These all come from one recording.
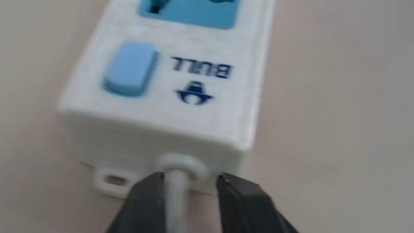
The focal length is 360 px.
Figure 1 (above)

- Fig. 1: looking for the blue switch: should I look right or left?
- left
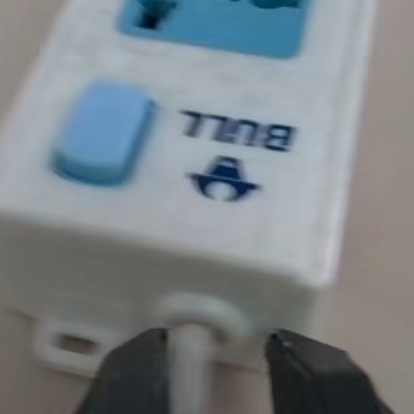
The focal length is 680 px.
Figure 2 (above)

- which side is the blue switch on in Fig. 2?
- left
